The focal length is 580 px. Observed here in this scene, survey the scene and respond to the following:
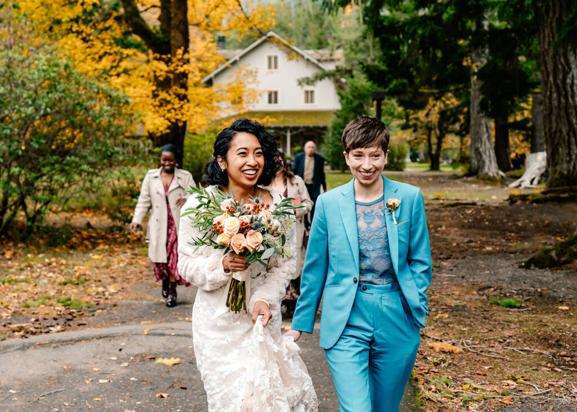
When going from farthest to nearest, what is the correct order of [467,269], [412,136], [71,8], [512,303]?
[412,136], [71,8], [467,269], [512,303]

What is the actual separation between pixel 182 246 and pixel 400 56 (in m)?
13.2

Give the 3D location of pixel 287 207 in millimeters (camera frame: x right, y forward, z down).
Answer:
(-5, 3281, 11)

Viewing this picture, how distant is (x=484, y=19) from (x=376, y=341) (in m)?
13.0

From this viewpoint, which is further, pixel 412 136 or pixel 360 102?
pixel 412 136

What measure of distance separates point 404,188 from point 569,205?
12112mm

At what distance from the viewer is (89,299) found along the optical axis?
8422mm

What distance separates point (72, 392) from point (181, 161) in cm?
970

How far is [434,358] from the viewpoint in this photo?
5.60 m

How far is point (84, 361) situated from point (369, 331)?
3.56 m

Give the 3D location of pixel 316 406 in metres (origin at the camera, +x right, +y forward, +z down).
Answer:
(0.16, 3.37, 1.16)

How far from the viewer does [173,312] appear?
25.0 ft

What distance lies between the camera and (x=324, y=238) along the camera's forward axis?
10.3ft

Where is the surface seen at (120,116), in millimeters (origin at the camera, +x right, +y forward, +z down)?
(-3623, 12547, -1942)

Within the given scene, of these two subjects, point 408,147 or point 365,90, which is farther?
point 408,147

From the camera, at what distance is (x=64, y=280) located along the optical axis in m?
9.52

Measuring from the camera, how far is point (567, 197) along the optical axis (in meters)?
13.8

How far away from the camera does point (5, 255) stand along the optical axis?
1095cm

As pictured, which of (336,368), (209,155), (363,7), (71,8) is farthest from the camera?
(209,155)

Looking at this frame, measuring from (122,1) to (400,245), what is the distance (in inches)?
629

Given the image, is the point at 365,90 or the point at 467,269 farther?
the point at 365,90

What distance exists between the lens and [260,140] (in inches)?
134

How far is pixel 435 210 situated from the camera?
15758 millimetres
